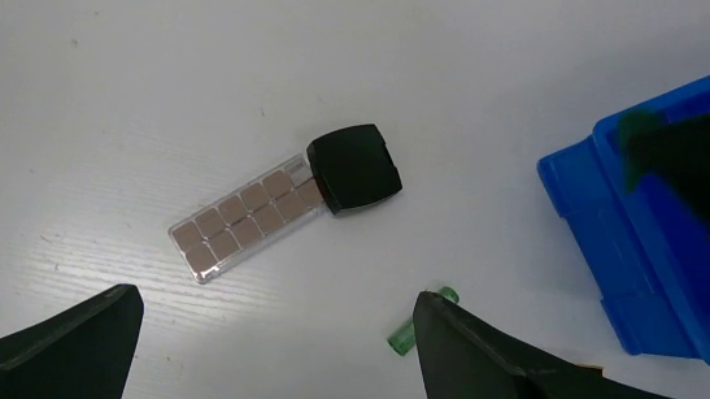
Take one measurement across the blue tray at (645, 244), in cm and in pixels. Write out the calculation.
True size ≈ 17.7 cm
Edges: (590, 135), (698, 356)
Apparent size = √((698 − 590)² + (356 − 135)²) = 246 px
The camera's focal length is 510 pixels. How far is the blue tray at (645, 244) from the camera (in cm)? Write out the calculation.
Depth = focal length × true size ÷ apparent size = 510 × 17.7 ÷ 246 = 36.7 cm
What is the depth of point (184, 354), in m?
0.397
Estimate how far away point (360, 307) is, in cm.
41.8
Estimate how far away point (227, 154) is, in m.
0.426
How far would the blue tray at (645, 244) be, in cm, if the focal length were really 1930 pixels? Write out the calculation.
Depth = focal length × true size ÷ apparent size = 1930 × 17.7 ÷ 246 = 138.9 cm
